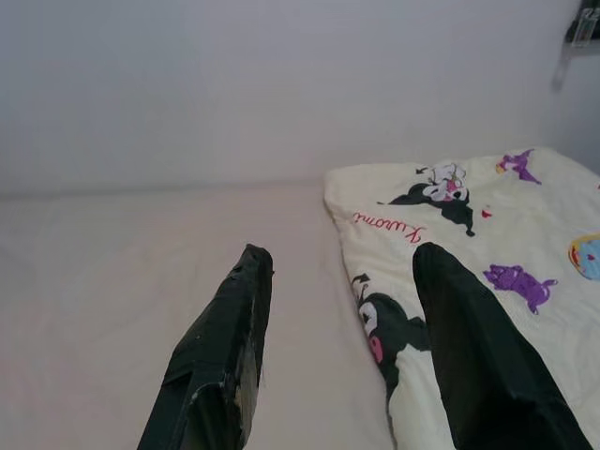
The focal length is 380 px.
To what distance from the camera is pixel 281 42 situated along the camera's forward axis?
2.835 ft

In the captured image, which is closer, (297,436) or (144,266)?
(297,436)

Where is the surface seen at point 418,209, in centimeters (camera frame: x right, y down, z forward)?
(24.8, -3.1, 81.4)

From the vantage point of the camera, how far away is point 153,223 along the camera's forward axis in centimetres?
89.6

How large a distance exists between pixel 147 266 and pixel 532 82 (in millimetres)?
1012

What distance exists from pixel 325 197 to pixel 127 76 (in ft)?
1.75

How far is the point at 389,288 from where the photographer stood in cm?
62.7

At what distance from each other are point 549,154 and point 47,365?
1138mm

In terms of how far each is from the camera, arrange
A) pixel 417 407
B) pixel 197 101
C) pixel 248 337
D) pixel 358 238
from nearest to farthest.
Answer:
1. pixel 248 337
2. pixel 417 407
3. pixel 358 238
4. pixel 197 101

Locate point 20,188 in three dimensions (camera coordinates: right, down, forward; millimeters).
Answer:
(-735, -92, 1002)

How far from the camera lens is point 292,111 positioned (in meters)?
0.94

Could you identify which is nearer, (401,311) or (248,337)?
(248,337)

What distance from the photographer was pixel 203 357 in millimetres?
65

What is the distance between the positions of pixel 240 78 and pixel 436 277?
891 mm

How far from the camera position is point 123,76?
34.38 inches

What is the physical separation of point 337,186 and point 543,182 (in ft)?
1.55

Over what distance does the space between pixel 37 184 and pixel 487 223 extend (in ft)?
3.59

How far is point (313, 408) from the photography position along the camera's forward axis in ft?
1.71

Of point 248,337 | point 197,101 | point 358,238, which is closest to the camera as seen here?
point 248,337

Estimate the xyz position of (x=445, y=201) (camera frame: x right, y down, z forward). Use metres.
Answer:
(0.313, -0.050, 0.835)

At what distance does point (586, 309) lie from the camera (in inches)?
23.24

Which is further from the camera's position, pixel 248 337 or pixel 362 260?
pixel 362 260

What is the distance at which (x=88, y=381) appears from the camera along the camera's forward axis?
572mm
